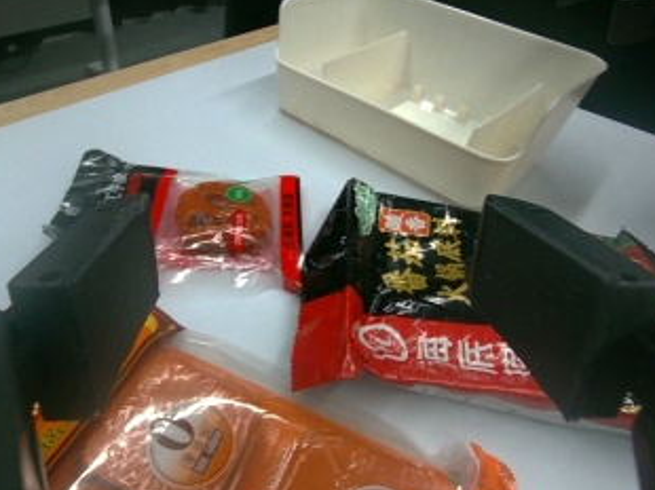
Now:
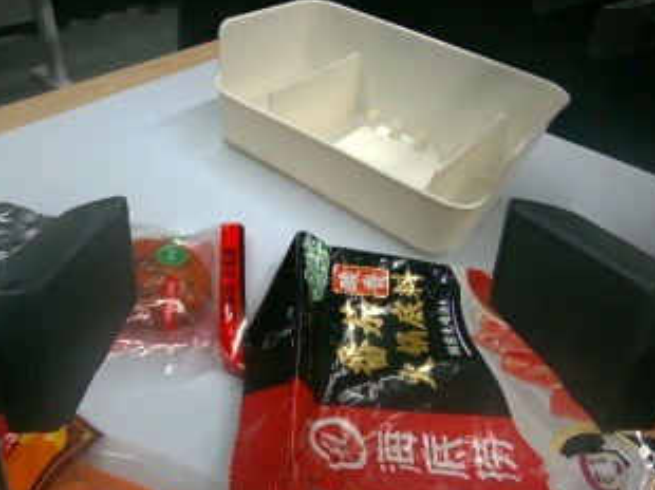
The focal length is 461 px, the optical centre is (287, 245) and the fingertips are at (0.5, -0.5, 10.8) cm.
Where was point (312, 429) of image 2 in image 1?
[361, 331]
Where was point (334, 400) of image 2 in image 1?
[380, 311]
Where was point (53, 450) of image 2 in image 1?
[148, 332]
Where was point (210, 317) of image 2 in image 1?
[272, 245]
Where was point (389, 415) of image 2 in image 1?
[428, 324]
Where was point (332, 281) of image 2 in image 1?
[379, 222]
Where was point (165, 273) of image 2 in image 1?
[234, 207]
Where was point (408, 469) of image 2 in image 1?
[444, 365]
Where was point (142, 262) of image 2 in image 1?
[213, 199]
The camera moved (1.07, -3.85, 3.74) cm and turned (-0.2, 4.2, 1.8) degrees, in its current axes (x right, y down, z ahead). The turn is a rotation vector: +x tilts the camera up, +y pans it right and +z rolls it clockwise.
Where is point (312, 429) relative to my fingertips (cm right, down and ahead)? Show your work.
Same point in image 1: (361, 331)
Lens distortion: small
Without the rotation = (361, 331) rotated by (0.2, -4.2, -1.8) degrees = (329, 327)
Disparity in y = 327 - 429 = -102 px
Pixels from centre = 327 - 245 = 82 px
Depth = (focal length × move down - pixels from centre × move ahead) / disparity = (461 × (-3.85) - 82 × 3.74) / (-102) = (-1774.85 - 306.68) / (-102) = -2081.53 / (-102) = 20.4 cm
Right of the camera = (x - centre x) × depth / focal length = (312 - 287) × 20.4 / 461 = 1.1 cm
Down from the camera = (y - centre y) × depth / focal length = (429 - 245) × 20.4 / 461 = 8.1 cm
From the fingertips = (right, down, depth) - fingertips = (1.1, 8.1, 20.4) - (0.5, -0.5, 10.8) = (0.6, 8.6, 9.6) cm
If I closed now, would that point be between the fingertips? no
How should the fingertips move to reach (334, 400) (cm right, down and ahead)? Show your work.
Same point in image 1: (380, 311)
Lens distortion: small
Without the rotation = (380, 311) rotated by (0.2, -4.2, -1.8) degrees = (347, 306)
Disparity in y = 306 - 400 = -94 px
Pixels from centre = 306 - 245 = 61 px
Depth = (focal length × move down - pixels from centre × move ahead) / disparity = (461 × (-3.85) - 61 × 3.74) / (-94) = (-1774.85 - 228.14) / (-94) = -2002.99 / (-94) = 21.3 cm
Right of the camera = (x - centre x) × depth / focal length = (334 - 287) × 21.3 / 461 = 2.2 cm
Down from the camera = (y - centre y) × depth / focal length = (400 - 245) × 21.3 / 461 = 7.2 cm
From the fingertips = (right, down, depth) - fingertips = (2.2, 7.2, 21.3) - (0.5, -0.5, 10.8) = (1.7, 7.7, 10.5) cm
If I closed now, would that point be between the fingertips? no
